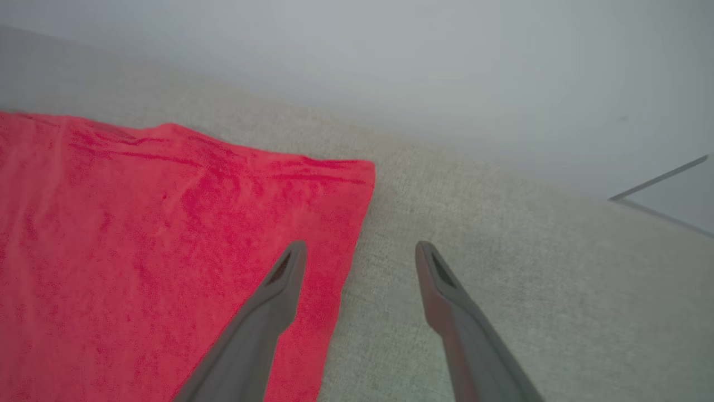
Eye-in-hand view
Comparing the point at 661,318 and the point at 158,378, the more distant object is the point at 661,318.
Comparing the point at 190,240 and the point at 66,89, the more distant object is the point at 66,89.
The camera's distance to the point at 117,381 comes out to 6.2 inches.
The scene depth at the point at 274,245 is 7.8 inches.
